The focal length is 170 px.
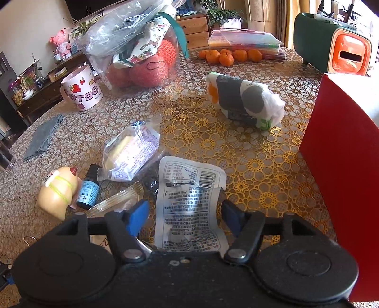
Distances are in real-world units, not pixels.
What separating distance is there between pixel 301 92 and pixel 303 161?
173 mm

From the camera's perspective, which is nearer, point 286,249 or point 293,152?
point 286,249

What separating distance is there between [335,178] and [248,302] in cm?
16.1

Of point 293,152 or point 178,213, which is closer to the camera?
point 178,213

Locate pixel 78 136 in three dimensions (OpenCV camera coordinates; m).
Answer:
(-0.219, -0.052, 0.311)

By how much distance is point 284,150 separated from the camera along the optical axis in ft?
0.655

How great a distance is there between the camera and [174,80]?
0.356 meters

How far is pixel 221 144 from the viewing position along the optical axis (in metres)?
0.225

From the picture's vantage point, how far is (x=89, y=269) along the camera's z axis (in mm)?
43

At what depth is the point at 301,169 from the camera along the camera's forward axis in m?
0.179

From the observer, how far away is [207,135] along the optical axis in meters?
0.239

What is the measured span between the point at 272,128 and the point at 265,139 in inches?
1.11

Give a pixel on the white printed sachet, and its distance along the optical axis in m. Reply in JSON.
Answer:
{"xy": [189, 204], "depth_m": 0.144}

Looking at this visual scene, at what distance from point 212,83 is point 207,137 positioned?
79mm

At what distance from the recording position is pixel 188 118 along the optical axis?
0.268 meters

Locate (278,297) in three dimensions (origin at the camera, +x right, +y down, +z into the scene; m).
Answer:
(0.027, 0.039, 0.034)

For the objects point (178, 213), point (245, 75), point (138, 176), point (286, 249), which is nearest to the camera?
point (286, 249)

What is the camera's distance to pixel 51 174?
183mm
